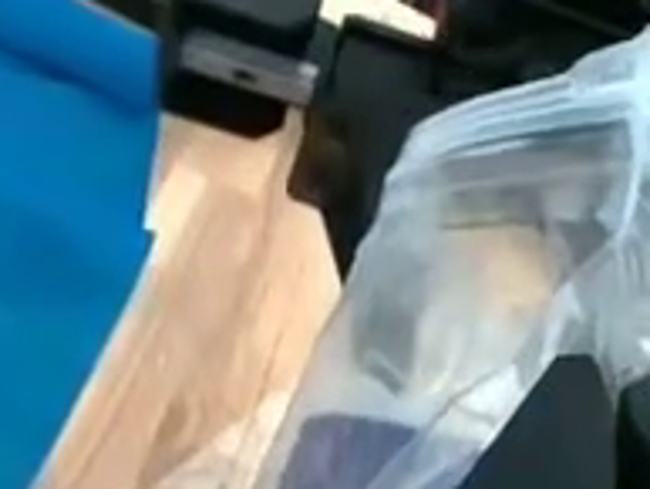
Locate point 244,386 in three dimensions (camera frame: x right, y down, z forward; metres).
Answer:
(-0.033, 0.061, 0.482)

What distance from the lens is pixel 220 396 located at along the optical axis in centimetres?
47.3

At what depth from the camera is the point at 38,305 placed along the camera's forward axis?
46.3cm

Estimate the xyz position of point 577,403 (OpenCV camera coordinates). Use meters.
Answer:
(0.022, 0.014, 0.091)

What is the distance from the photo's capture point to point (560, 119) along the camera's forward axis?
124mm

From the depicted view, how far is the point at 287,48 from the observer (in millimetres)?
247

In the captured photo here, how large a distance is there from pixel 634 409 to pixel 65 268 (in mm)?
411

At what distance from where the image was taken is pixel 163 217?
53.3cm

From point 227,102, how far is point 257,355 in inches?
9.10

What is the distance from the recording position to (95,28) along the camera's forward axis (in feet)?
1.843

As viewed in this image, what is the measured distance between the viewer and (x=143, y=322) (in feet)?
1.586

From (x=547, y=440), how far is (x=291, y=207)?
497 mm

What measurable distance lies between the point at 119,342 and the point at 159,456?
56 mm

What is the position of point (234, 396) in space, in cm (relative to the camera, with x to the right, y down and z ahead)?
(-3.6, 6.4, 47.5)

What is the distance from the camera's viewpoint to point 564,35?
0.247 meters

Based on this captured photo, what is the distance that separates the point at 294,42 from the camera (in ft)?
0.801

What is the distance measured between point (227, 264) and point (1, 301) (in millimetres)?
109
